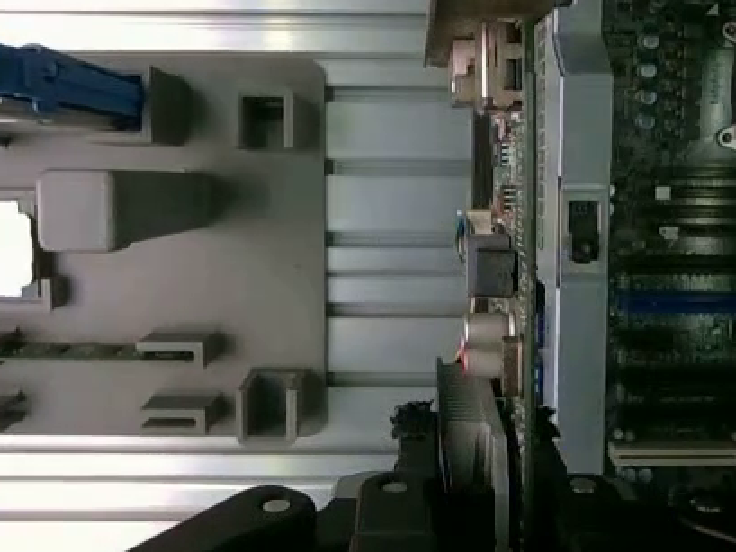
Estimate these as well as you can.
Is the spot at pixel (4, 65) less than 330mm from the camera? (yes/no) yes
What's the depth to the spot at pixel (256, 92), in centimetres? 34.5cm
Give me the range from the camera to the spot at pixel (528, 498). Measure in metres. 0.116m
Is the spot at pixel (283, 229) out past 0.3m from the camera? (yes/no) yes
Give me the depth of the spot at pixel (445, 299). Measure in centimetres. 39.4cm
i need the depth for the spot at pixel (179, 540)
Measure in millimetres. 96mm
